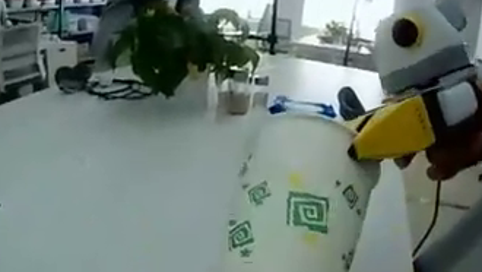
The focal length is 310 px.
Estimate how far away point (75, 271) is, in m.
0.28
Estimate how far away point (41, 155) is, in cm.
50.5
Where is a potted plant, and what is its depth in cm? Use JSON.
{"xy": [168, 46], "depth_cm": 67.2}
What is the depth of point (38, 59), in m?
2.20
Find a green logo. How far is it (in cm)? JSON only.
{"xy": [308, 211], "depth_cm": 11.6}
